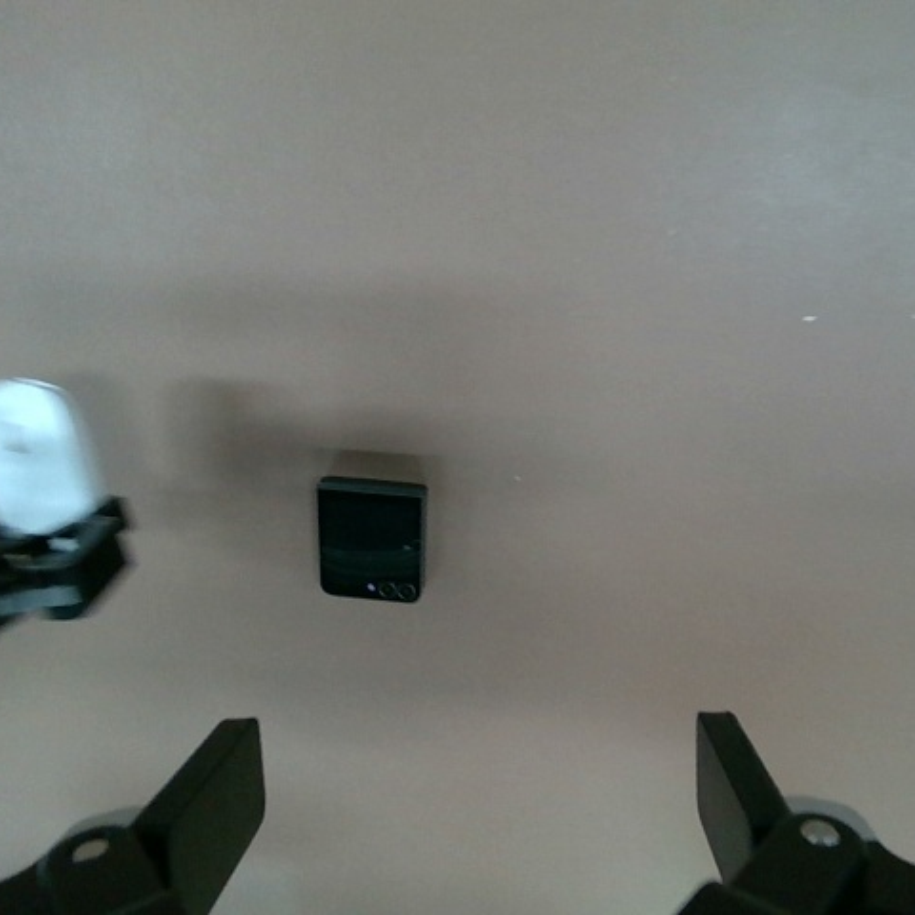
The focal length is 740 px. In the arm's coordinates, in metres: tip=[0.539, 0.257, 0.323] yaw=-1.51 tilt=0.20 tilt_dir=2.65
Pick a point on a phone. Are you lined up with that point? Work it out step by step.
Phone: at (374, 538)
Where the gripper would land: (558, 413)
Gap right in the image ≈ -0.120 m
Gap up in the image ≈ -0.082 m
Image right, in the arm's axes = (cos(yaw), sin(yaw)) = (cos(-1.51), sin(-1.51)) = (0.061, -0.998)
Image up, in the arm's axes = (-sin(yaw), cos(yaw)) = (0.998, 0.061)
Move = gap right · image right + gap up · image up = -0.120 · (0.061, -0.998) + (-0.082) · (0.998, 0.061) = (-0.089, 0.115) m
New position = tip + move = (0.539, 0.257) + (-0.089, 0.115) = (0.450, 0.372) m
Distance to move = √((-0.089)² + 0.115²) = 0.145 m
Lined up (within 0.02 m)? 0.145 ≥ 0.02, so no
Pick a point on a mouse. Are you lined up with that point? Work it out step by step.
Mouse: at (27, 447)
Where the gripper would land: (558, 413)
Gap right in the image ≈ -0.282 m
Gap up in the image ≈ 0.002 m
Image right, in the arm's axes = (cos(yaw), sin(yaw)) = (cos(-1.51), sin(-1.51)) = (0.061, -0.998)
Image up, in the arm's axes = (-sin(yaw), cos(yaw)) = (0.998, 0.061)
Move = gap right · image right + gap up · image up = -0.282 · (0.061, -0.998) + 0.002 · (0.998, 0.061) = (-0.015, 0.282) m
New position = tip + move = (0.539, 0.257) + (-0.015, 0.282) = (0.524, 0.539) m
Distance to move = √((-0.015)² + 0.282²) = 0.282 m
Lined up (within 0.02 m)? 0.282 ≥ 0.02, so no
